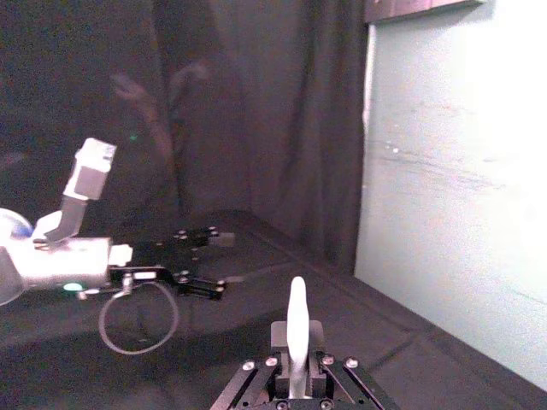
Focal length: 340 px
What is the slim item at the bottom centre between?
The jaws of the gripper.
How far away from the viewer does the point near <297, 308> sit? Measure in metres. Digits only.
0.146
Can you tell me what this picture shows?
A gripper holds a slim white object upright over a dark cloth-covered surface, with another robot arm on the left, a dark curtain behind and a pale panel on the right.
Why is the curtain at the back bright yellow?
It isn't yellow; it's black.
